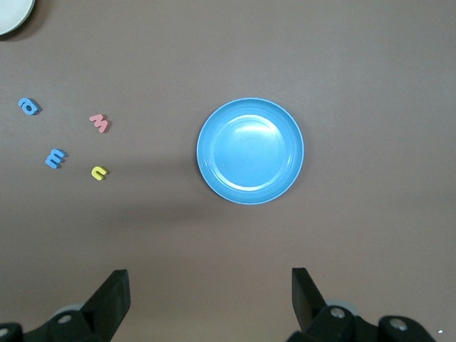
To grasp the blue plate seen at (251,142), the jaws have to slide right.
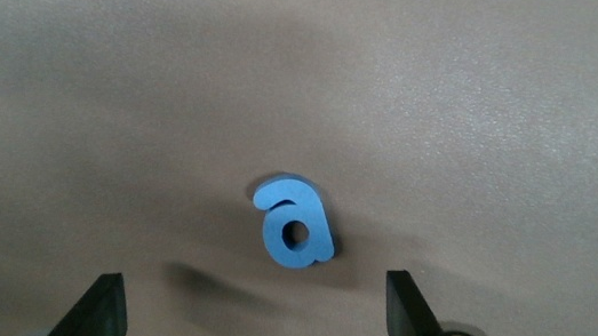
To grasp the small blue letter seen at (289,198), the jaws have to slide right.
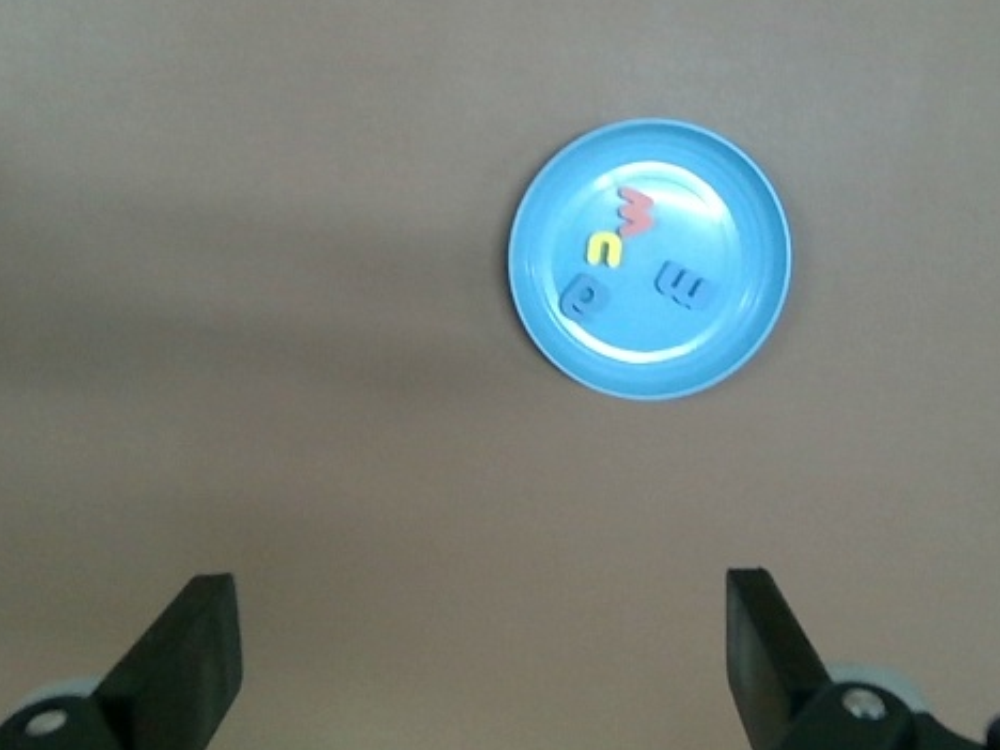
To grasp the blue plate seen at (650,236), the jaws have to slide right.
